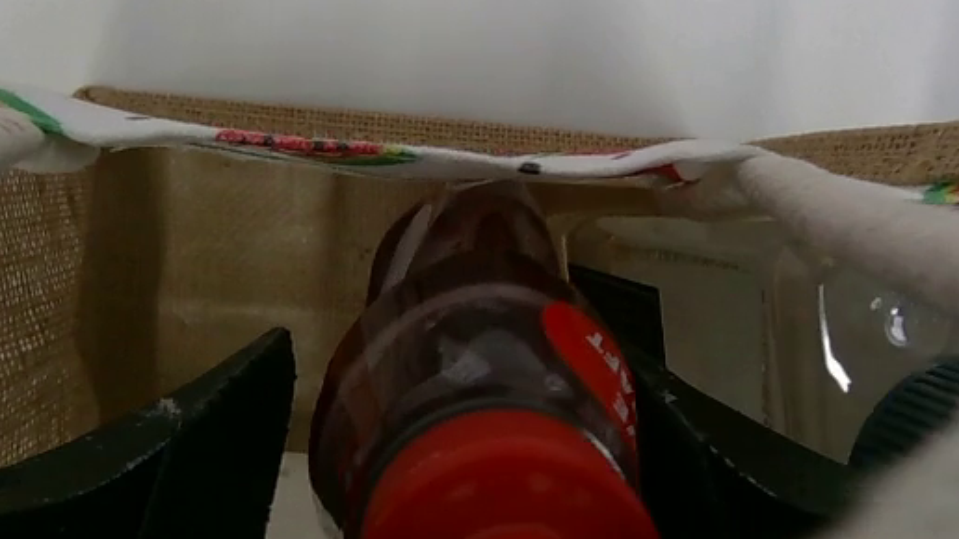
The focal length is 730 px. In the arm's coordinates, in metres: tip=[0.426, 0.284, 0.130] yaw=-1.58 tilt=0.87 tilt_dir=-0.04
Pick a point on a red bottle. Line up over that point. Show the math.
Red bottle: at (476, 383)
Where the gripper would land: (438, 339)
Offset right in the picture ≈ 0.003 m
Offset up in the picture ≈ 0.002 m
Picture right, in the arm's axes = (cos(yaw), sin(yaw)) = (cos(-1.58), sin(-1.58)) = (-0.009, -1.000)
Picture up, in the arm's axes = (-sin(yaw), cos(yaw)) = (1.000, -0.009)
Move = offset right × picture right + offset up × picture up = 0.003 × (-0.009, -1.000) + 0.002 × (1.000, -0.009) = (0.002, -0.003) m
Goal = tip + move = (0.426, 0.284) + (0.002, -0.003) = (0.428, 0.281) m
Distance to move = √(0.002² + (-0.003)²) = 0.004 m
Lined up already (within 0.02 m)? 0.004 < 0.02, so yes
